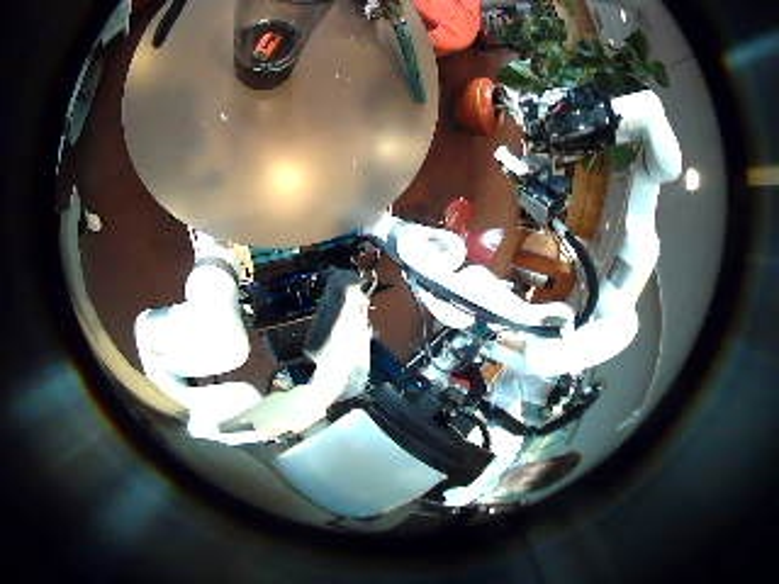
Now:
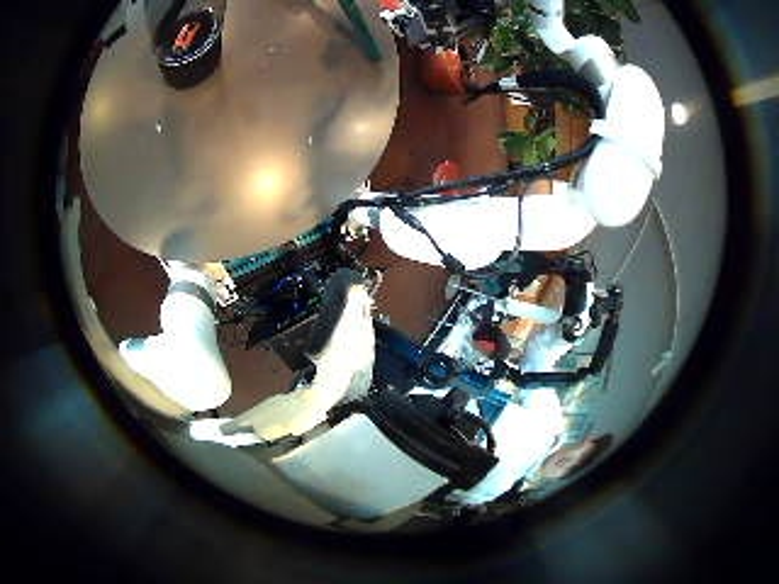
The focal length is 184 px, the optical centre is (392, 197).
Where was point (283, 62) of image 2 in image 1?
[343, 88]
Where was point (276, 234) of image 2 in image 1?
[306, 237]
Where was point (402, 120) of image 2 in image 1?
[433, 154]
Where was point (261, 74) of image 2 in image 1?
[323, 94]
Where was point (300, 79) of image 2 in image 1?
[355, 107]
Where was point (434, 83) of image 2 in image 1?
[464, 120]
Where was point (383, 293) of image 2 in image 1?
[373, 311]
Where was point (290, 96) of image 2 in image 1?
[344, 120]
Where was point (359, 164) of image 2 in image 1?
[388, 189]
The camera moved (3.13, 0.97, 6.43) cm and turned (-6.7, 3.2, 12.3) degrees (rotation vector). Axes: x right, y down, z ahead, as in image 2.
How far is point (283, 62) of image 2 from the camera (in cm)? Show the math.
Match in image 1: (343, 88)
Lens distortion: too large to triangulate
Depth by eye ~ 29.0 cm
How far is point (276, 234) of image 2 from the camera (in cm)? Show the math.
Match in image 1: (306, 237)
Lens distortion: too large to triangulate
Depth by eye ~ 32.9 cm
